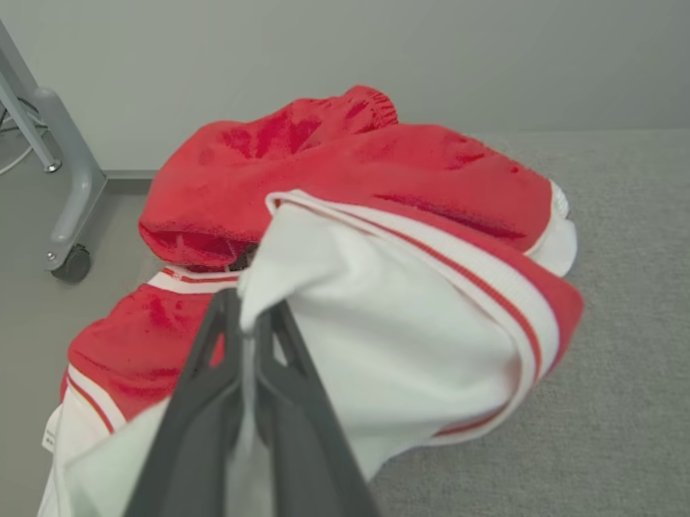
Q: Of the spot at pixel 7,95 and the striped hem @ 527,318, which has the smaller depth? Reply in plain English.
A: Between the spot at pixel 7,95 and the striped hem @ 527,318, the lens is nearest to the striped hem @ 527,318.
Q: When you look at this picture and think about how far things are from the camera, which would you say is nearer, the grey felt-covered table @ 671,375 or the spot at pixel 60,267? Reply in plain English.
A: Of the grey felt-covered table @ 671,375 and the spot at pixel 60,267, the shallower in depth is the grey felt-covered table @ 671,375.
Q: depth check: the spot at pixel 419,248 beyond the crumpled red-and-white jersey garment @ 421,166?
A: No
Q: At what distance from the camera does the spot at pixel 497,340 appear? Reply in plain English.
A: Measured from the camera, the spot at pixel 497,340 is 4.9 inches away.
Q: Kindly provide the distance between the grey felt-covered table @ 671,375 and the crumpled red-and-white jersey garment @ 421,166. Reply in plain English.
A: The grey felt-covered table @ 671,375 and the crumpled red-and-white jersey garment @ 421,166 are 5.6 inches apart.
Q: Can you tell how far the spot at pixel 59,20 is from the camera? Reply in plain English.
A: The camera is separated from the spot at pixel 59,20 by 22.7 inches.
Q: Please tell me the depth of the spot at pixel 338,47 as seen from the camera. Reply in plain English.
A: Measured from the camera, the spot at pixel 338,47 is 23.6 inches away.
